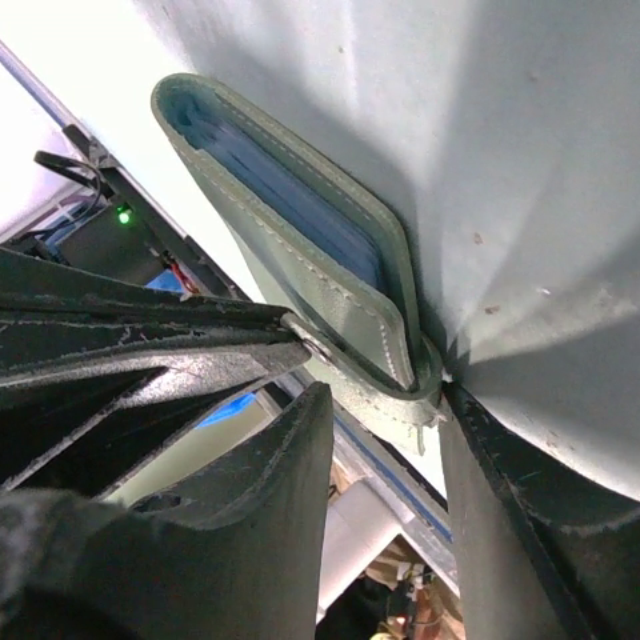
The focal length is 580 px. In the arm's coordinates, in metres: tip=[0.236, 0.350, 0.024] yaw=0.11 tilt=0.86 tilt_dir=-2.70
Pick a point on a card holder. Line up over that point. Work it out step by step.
Card holder: at (327, 256)
Where the gripper would land: (386, 388)
Offset right in the image ~ -0.015 m
Offset up in the image ~ 0.049 m
Image right, in the arm's axes = (cos(yaw), sin(yaw)) = (cos(0.11), sin(0.11)) = (0.994, 0.110)
Image up, in the arm's axes = (-sin(yaw), cos(yaw)) = (-0.110, 0.994)
Move = offset right * image right + offset up * image up = -0.015 * (0.994, 0.110) + 0.049 * (-0.110, 0.994) = (-0.020, 0.047) m
Goal = tip + move = (0.236, 0.350) + (-0.020, 0.047) = (0.216, 0.397) m
Length of the move = sqrt((-0.020)**2 + 0.047**2) = 0.051 m
Lined up before moving (within 0.02 m)? 0.051 >= 0.02, so no
